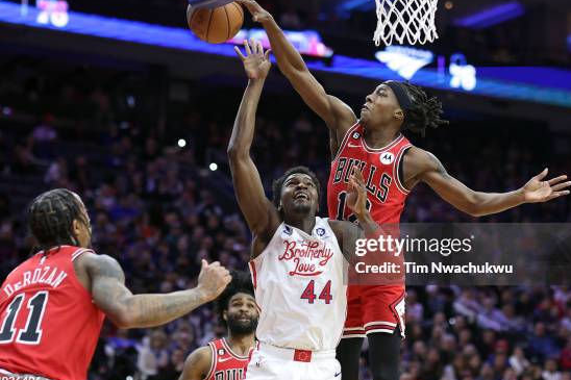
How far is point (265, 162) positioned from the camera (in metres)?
31.9

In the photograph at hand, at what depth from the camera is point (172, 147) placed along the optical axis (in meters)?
31.6

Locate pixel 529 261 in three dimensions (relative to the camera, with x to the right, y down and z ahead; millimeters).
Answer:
(2127, 626, 13540)

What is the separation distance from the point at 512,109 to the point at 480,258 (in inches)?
1014

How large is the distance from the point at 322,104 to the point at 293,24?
21.1 meters

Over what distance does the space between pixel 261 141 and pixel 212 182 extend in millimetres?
3094

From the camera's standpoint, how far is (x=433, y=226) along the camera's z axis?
11.5 meters

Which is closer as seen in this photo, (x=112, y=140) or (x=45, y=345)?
(x=45, y=345)

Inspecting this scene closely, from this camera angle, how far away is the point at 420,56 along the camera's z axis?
30.2 m

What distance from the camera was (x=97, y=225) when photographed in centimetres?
2329

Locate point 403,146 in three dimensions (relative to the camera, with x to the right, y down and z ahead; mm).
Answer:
(723, -267, 9502)

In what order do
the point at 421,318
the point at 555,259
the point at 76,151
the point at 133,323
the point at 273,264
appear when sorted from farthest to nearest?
1. the point at 76,151
2. the point at 421,318
3. the point at 555,259
4. the point at 273,264
5. the point at 133,323

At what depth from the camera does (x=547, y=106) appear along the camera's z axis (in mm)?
36521

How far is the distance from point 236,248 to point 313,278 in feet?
53.3

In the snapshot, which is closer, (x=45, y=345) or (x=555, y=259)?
(x=45, y=345)

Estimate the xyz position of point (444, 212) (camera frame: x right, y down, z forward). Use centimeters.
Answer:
(311, 45, 3039)

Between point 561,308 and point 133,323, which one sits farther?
point 561,308

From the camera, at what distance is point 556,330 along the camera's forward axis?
24.0 m

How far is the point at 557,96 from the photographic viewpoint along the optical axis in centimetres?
3502

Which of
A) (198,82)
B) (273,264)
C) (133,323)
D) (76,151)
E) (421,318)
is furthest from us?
(198,82)

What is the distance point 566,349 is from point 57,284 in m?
16.9

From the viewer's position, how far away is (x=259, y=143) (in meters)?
32.8

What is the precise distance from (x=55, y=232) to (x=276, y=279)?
65.8 inches
